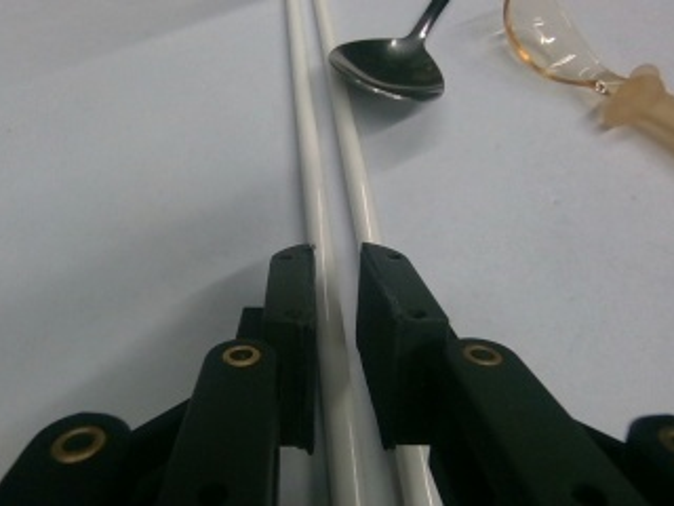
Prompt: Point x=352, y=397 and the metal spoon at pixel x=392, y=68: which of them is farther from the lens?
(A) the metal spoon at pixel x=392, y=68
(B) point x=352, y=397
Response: (A) the metal spoon at pixel x=392, y=68

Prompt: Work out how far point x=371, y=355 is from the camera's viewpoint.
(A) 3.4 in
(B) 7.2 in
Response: (A) 3.4 in

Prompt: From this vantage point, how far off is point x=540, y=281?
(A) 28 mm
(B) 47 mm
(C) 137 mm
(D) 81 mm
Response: (C) 137 mm

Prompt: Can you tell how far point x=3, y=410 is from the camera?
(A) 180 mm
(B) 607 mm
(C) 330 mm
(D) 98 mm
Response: (D) 98 mm

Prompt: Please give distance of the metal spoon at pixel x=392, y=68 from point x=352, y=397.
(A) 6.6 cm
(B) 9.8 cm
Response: (B) 9.8 cm

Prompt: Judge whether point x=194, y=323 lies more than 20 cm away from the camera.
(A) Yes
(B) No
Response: (B) No

